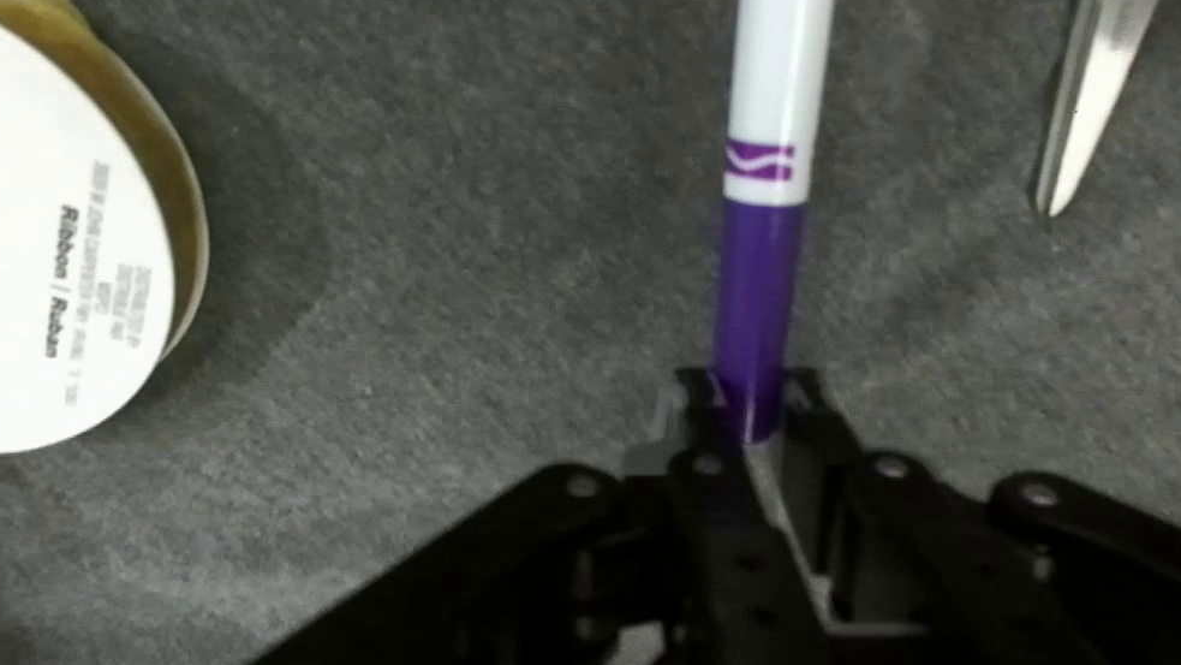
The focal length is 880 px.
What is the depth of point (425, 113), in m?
0.19
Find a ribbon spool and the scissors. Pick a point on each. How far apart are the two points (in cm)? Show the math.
Ribbon spool: pixel (16, 209), depth ≈ 17.3 cm
Scissors: pixel (1110, 3), depth ≈ 17.8 cm
Difference across the image ≈ 22.2 cm
Depth difference = 17.8 - 17.3 = 0.5 cm
Total distance = sqrt(difference across the image^2 + depth difference^2) = sqrt(22.2^2 + 0.5^2) = 22.2 cm
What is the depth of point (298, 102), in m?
0.19
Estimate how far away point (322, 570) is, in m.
0.24
